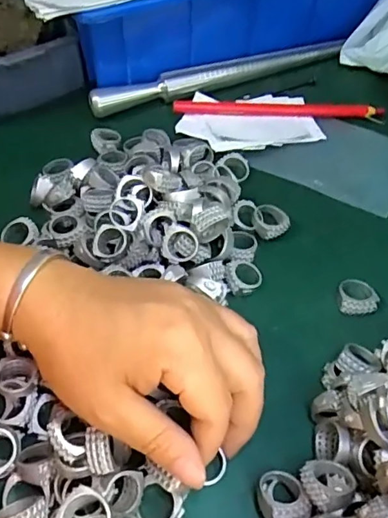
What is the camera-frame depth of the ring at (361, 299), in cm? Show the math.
Edge pixels: (338, 297), (379, 297)
Real span across the view ~ 2.5 cm
Span in the image = 379 - 338 = 41 px
Focal length ~ 510 px
Depth = focal length * real span / span in the image = 510 * 2.5 / 41 = 31.1 cm
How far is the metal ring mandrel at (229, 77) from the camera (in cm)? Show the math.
Edge pixels: (89, 104), (342, 45)
Real span across the view ~ 21.3 cm
Span in the image = sqrt((342 - 89)**2 + (104 - 45)**2) = 260 px
Depth = focal length * real span / span in the image = 510 * 21.3 / 260 = 41.8 cm
